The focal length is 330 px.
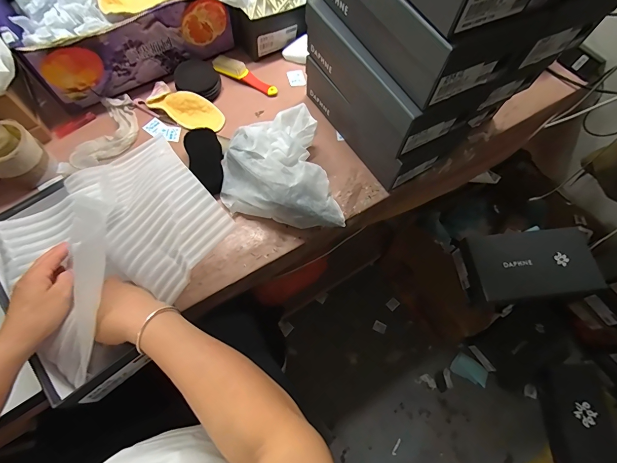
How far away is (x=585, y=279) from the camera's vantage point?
2.483 ft

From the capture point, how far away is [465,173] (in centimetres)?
75.8

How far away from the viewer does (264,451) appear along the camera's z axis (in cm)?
26.7

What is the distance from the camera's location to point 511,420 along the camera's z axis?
3.511 ft

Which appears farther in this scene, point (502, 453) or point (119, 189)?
point (502, 453)

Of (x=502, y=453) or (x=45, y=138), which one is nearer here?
(x=45, y=138)

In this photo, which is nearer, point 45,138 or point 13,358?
point 13,358

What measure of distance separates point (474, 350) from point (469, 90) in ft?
3.247

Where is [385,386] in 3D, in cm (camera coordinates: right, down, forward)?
(26.3, 52.7, 111.4)

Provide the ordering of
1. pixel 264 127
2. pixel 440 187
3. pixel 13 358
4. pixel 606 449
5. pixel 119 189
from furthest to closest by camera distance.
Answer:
pixel 606 449, pixel 440 187, pixel 264 127, pixel 119 189, pixel 13 358

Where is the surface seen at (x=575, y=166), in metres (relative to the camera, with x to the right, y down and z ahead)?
(0.726, -0.177, 0.890)

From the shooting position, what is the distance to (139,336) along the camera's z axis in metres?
0.345

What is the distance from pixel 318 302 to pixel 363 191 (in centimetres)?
68.1

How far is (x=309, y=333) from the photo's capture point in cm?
119.7

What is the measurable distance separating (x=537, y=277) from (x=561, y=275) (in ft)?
0.186

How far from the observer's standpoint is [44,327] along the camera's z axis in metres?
0.374

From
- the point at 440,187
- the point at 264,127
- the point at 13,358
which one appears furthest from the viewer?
the point at 440,187

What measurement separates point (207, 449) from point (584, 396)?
1.214m

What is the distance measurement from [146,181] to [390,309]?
966 millimetres

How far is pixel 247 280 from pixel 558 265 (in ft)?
2.365

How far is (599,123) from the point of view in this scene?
2.565 ft

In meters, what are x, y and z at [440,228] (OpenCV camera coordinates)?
(0.381, -0.009, 0.943)

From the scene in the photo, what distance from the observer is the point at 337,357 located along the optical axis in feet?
3.850
